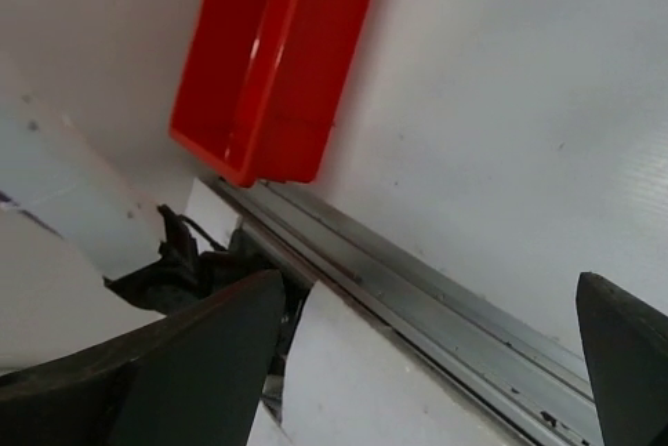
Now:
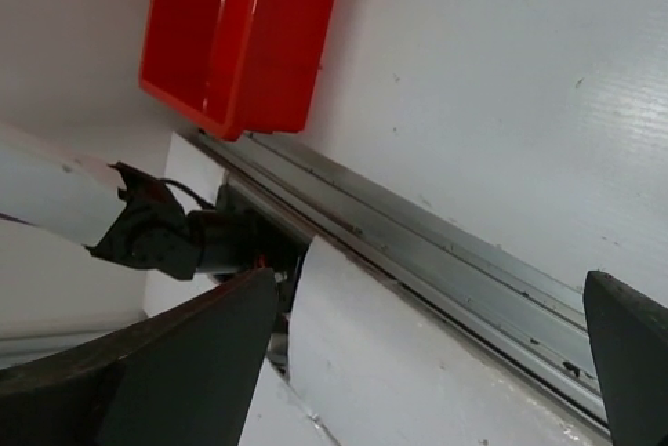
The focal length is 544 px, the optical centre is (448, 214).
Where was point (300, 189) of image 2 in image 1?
[307, 236]
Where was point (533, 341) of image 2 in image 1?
[514, 390]
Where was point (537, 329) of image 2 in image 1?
[518, 379]
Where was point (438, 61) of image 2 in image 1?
[438, 122]
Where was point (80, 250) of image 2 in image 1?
[98, 281]
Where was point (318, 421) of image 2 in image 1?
out of view
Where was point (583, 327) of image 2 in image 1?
[561, 377]
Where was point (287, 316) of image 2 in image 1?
[285, 358]
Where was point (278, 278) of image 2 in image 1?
[279, 320]
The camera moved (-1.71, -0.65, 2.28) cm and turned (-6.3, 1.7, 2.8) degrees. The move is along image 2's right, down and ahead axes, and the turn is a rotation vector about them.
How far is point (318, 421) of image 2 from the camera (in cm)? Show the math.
Same point in image 1: out of view, so can't triangulate
Depth by eye: about 46.8 cm
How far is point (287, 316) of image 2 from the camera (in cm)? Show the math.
Same point in image 1: (285, 358)
Lens distortion: small
Without the rotation = (285, 358) rotated by (6.3, -1.7, -2.8) degrees = (277, 305)
Parallax in y = 305 - 316 = -11 px
Pixels from centre = 305 - 214 = 91 px
Depth = (focal length * move down - pixels from centre * move ahead) / parallax = (544 * (-0.65) - 91 * 2.28) / (-11) = (-353.6 - 207.48) / (-11) = -561.08 / (-11) = 51.0 cm
